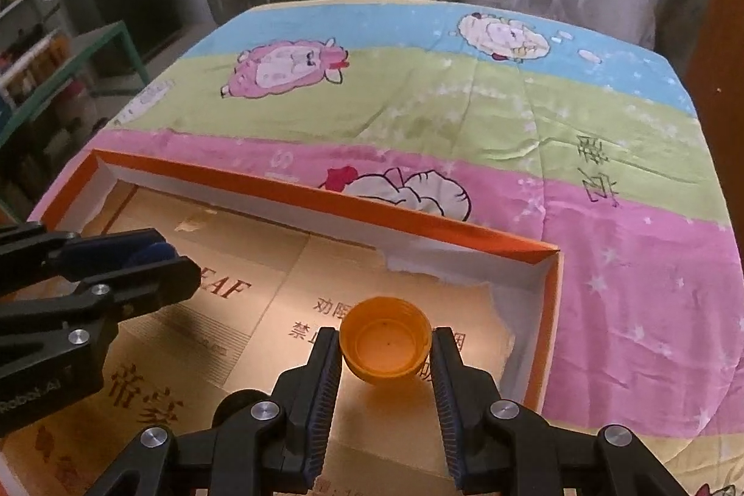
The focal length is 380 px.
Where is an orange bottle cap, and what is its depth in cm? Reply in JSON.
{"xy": [385, 338], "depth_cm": 12.2}
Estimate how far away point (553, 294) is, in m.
0.121
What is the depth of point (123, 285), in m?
0.113
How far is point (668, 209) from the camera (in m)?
0.179
